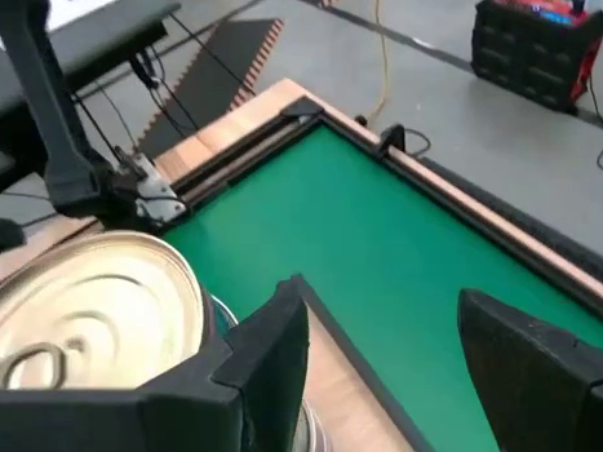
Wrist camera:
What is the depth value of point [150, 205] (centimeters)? 68.4 cm
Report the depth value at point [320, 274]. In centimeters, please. 60.2 cm
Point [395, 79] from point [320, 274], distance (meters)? 2.001 m
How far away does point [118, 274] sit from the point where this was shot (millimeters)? 146 mm
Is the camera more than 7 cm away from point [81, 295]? Yes
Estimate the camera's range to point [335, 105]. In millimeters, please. 2288 mm
